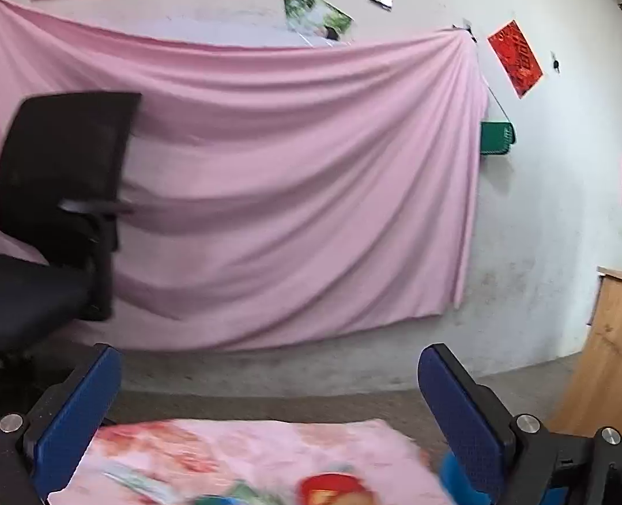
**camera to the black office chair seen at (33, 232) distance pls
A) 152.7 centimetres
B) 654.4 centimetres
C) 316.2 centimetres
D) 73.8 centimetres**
D) 73.8 centimetres

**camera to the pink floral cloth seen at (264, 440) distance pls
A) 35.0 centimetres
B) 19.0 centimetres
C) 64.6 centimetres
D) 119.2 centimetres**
A) 35.0 centimetres

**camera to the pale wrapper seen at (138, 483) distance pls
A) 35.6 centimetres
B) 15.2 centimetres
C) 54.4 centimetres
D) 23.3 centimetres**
D) 23.3 centimetres

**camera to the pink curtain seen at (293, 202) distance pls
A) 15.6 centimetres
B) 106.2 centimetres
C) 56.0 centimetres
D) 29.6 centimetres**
B) 106.2 centimetres

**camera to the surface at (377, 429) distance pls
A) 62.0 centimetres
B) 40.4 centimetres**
B) 40.4 centimetres

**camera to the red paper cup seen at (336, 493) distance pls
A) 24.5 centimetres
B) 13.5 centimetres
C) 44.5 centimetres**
A) 24.5 centimetres

